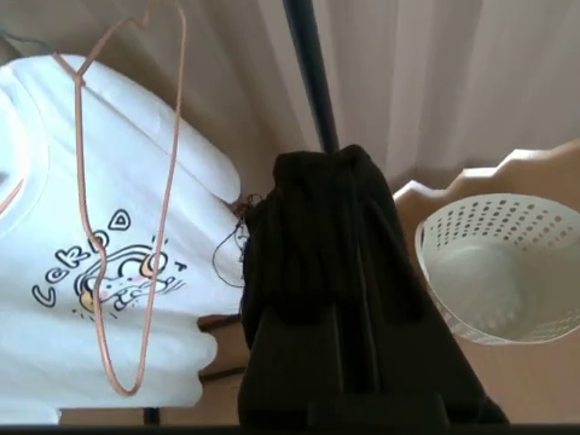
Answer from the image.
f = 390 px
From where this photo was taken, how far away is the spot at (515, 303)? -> Approx. 1.166 m
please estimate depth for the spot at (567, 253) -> Approx. 1.029 m
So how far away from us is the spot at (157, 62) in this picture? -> Approx. 0.695 m
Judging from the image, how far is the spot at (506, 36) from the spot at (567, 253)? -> Approx. 0.598 m
